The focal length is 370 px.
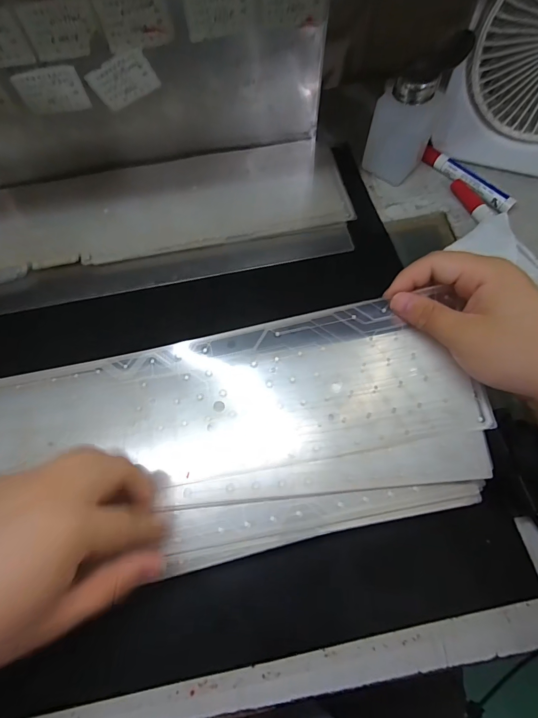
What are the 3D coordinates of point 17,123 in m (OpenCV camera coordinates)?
(-0.256, -0.239, 0.373)

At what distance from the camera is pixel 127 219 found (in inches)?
15.99

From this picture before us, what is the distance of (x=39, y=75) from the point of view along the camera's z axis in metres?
0.338

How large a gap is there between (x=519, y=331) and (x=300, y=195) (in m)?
0.273

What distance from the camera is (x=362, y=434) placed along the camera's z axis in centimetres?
27.8

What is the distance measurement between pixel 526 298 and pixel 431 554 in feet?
0.631

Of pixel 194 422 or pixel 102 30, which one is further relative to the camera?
pixel 102 30

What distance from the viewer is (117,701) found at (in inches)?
9.65

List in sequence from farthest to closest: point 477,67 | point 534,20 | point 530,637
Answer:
point 477,67, point 534,20, point 530,637

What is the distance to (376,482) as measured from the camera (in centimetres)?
26.5

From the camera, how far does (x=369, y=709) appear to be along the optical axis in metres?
0.389

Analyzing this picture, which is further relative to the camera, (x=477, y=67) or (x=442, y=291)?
(x=477, y=67)

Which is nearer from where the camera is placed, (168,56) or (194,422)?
(194,422)

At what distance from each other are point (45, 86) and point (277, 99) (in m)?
0.229

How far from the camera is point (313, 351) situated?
0.950 ft

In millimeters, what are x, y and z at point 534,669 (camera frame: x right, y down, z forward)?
(640, 749, 886)

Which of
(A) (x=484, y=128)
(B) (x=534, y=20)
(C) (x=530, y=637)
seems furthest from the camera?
(A) (x=484, y=128)

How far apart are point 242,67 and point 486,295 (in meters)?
0.327

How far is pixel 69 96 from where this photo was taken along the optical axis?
0.358 m

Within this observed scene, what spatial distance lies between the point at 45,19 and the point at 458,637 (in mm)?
572

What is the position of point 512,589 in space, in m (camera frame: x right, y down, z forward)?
(0.174, 0.164, 0.262)

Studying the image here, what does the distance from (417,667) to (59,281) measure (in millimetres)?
442

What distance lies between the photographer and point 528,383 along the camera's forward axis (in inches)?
8.81
